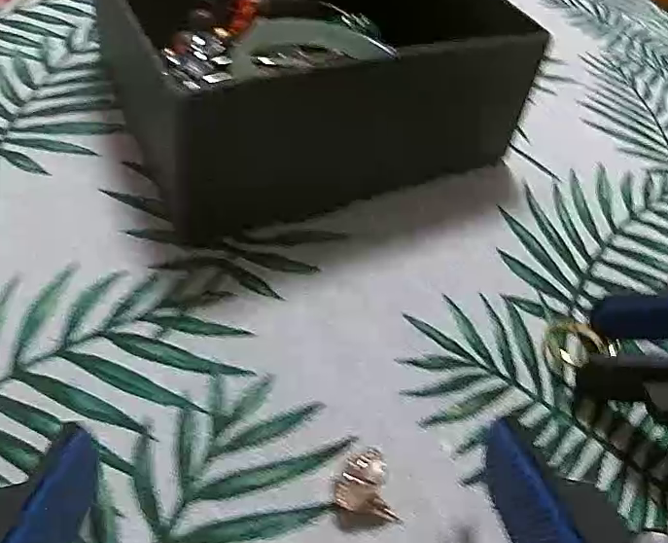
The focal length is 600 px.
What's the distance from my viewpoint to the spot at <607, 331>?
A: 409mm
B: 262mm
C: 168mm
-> C
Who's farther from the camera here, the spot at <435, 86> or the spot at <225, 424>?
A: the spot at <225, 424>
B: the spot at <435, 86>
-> B
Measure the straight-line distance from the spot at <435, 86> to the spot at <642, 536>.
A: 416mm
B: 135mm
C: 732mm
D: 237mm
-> B
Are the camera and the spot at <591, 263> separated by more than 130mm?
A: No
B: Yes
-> B
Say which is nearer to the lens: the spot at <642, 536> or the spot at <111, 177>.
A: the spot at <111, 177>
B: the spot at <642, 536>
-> B
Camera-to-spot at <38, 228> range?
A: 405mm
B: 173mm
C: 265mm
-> B
